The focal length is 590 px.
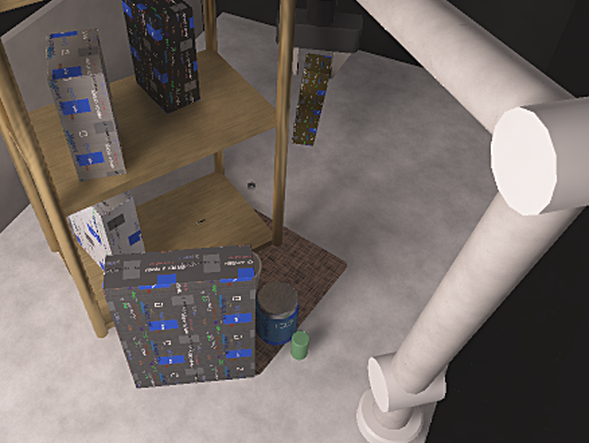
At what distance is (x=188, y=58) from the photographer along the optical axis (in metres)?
0.864

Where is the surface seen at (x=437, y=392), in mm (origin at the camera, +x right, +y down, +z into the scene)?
(190, 227, 804)

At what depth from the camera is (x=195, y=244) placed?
3.688ft

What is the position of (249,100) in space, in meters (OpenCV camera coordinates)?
(-0.072, -0.192, 0.938)

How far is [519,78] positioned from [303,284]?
0.702m

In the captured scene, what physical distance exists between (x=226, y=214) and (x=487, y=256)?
731 mm

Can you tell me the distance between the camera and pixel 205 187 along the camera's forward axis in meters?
1.220

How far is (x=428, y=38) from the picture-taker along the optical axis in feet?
1.759

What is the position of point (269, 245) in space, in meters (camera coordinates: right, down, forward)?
(-0.049, 0.047, 1.151)

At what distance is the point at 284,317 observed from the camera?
94.8 cm

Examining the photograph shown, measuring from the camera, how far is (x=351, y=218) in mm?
1208

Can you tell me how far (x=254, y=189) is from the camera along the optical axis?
1244 millimetres

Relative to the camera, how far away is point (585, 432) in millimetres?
1663

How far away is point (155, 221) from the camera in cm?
115.5
